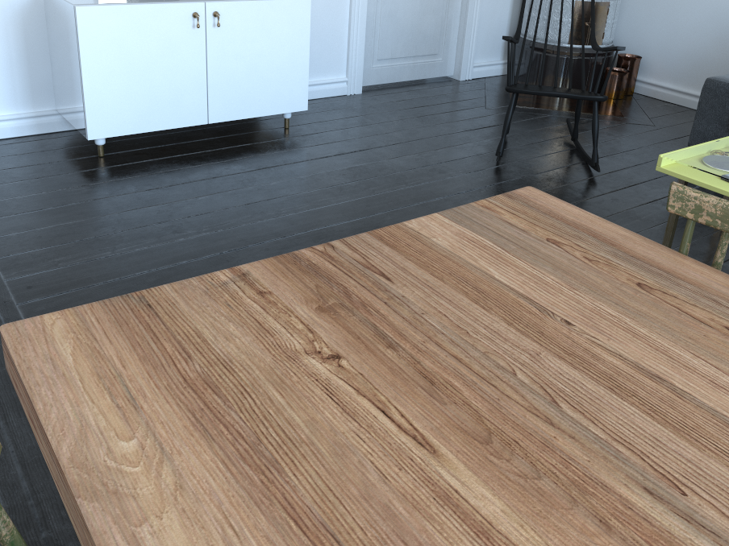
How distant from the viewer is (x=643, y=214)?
3203mm

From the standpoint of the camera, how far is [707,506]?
0.74 meters

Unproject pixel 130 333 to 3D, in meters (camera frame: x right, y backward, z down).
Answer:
(-0.30, -0.94, 0.08)

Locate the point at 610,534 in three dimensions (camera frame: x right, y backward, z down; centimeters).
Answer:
(23, -71, 25)

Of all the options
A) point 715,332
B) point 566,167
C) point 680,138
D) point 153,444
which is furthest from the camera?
point 680,138

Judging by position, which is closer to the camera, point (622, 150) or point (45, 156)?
point (45, 156)

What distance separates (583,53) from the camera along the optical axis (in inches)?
151

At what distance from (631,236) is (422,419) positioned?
0.66m

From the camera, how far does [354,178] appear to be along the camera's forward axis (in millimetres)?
3379

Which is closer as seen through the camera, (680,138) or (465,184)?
(465,184)

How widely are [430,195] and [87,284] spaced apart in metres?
1.55

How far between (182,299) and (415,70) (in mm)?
4350

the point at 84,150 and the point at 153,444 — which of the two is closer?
the point at 153,444

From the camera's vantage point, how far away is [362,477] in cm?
75

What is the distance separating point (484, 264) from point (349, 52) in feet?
12.1

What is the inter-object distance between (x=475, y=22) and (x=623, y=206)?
2411 millimetres

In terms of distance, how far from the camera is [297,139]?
12.5 feet

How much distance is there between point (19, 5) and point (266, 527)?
3.44 m

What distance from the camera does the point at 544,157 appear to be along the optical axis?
381 centimetres

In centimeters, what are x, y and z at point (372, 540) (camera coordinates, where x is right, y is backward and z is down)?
(1, -68, 24)

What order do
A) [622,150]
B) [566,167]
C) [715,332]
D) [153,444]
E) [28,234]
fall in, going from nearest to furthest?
[153,444], [715,332], [28,234], [566,167], [622,150]

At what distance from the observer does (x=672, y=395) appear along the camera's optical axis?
0.90m

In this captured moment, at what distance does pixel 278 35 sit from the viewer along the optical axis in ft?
11.8
